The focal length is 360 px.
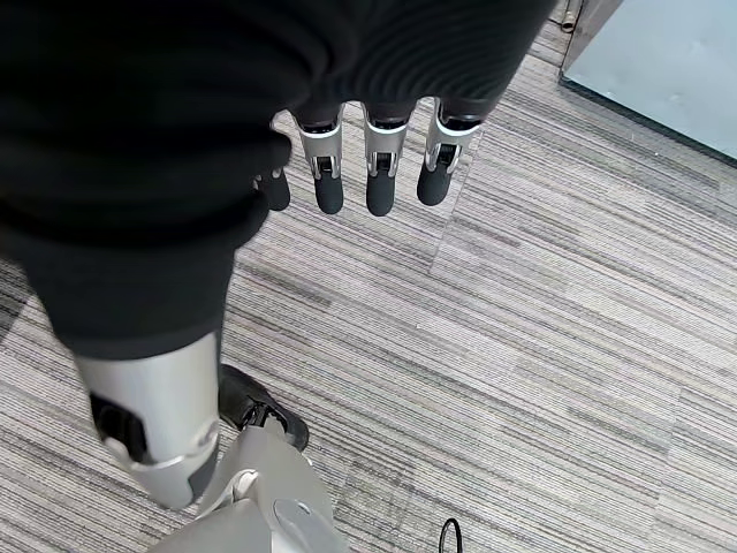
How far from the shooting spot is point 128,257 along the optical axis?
6.6 cm

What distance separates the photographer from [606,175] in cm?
65.2

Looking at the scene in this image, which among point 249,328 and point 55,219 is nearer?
point 55,219

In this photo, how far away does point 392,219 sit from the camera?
0.599 m

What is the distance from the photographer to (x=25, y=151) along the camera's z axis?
5.9cm

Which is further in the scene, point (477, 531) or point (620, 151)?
point (620, 151)

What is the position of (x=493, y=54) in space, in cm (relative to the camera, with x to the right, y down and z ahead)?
(3.1, -5.1, 7.7)

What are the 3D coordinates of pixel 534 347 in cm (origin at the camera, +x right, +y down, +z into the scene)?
(29.2, 8.2, 56.9)

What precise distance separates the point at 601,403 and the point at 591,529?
0.178 meters

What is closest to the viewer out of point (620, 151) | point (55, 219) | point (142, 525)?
point (55, 219)

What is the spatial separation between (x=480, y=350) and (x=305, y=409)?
0.918 feet

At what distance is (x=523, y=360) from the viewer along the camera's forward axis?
0.563m

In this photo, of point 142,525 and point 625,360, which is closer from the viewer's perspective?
point 142,525

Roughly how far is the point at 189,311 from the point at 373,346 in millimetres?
493

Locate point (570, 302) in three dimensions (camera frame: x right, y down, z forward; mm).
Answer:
(361, 12, 590)

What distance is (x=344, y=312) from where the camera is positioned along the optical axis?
55.4 centimetres

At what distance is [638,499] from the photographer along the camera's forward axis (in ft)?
1.744

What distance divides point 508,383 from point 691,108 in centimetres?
58.4

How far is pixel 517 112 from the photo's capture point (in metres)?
0.670

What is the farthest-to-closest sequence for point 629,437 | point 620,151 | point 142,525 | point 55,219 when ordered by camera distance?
point 620,151
point 629,437
point 142,525
point 55,219

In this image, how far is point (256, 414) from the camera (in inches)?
18.93

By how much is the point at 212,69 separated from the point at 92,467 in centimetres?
59.9

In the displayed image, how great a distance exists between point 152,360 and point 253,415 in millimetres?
453
